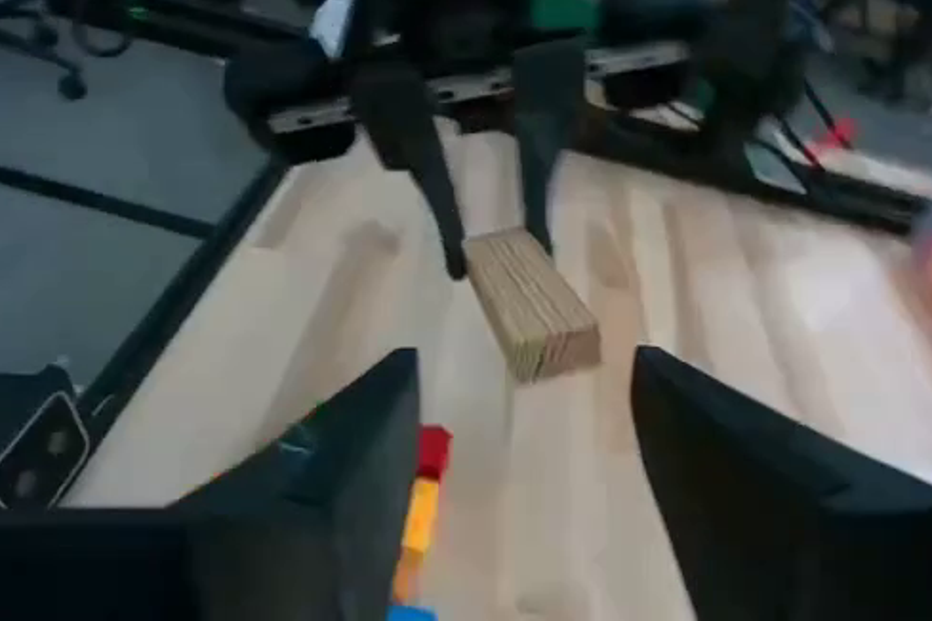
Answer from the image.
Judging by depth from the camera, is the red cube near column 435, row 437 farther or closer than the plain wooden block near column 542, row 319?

farther

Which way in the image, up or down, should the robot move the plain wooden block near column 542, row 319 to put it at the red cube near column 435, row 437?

down

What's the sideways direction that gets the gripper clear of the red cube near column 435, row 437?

right

